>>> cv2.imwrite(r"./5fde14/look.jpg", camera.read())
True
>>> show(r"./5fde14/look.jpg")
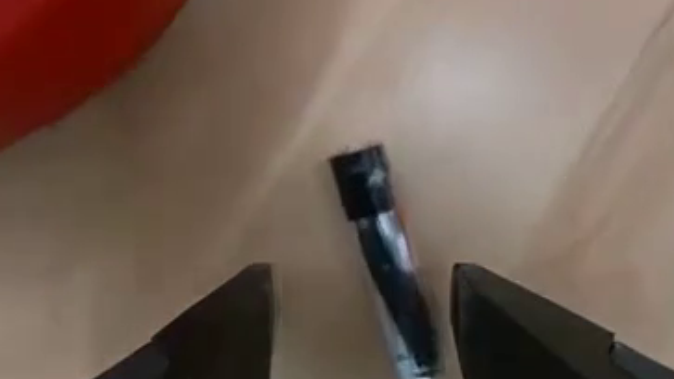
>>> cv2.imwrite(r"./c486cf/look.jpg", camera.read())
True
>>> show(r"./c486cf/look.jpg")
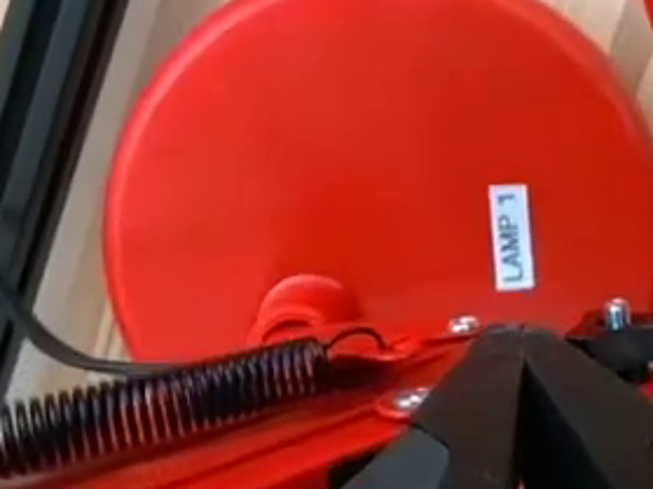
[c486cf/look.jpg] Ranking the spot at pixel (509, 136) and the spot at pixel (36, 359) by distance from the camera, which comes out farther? The spot at pixel (36, 359).
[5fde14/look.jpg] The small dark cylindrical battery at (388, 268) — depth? Roughly 10.7 centimeters.
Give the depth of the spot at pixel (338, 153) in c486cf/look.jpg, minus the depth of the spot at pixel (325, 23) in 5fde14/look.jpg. 6.3 centimeters.
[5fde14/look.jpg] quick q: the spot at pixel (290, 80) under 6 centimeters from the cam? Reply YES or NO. NO.
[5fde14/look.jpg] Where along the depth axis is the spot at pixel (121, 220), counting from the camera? Roughly 10.6 centimeters.
